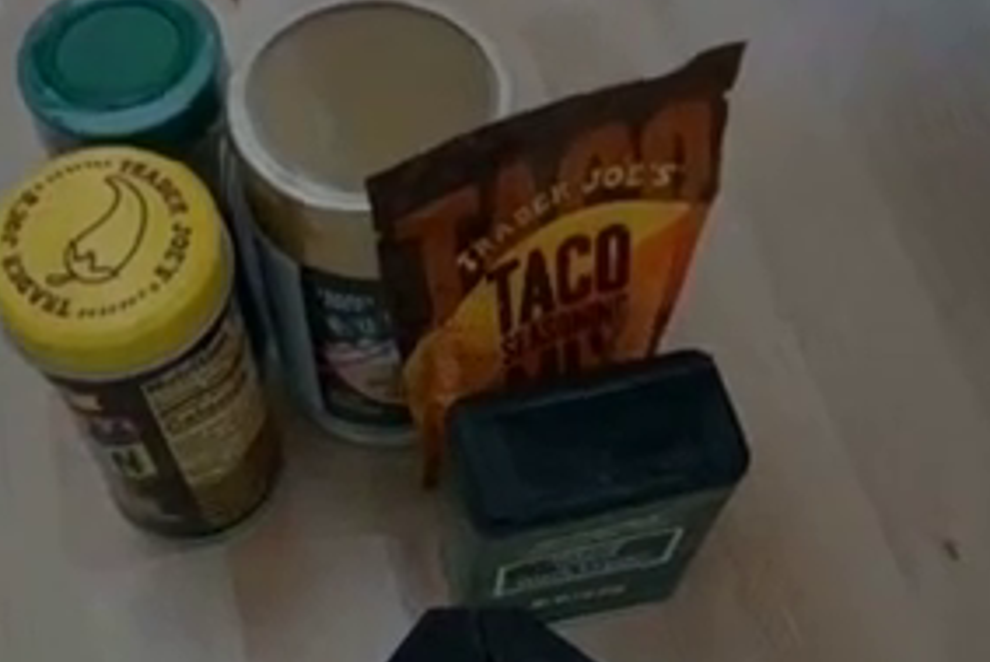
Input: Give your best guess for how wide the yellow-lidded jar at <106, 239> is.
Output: 3.9 centimetres wide.
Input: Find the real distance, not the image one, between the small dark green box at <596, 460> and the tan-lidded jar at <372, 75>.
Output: Around 9.3 centimetres, point to point.
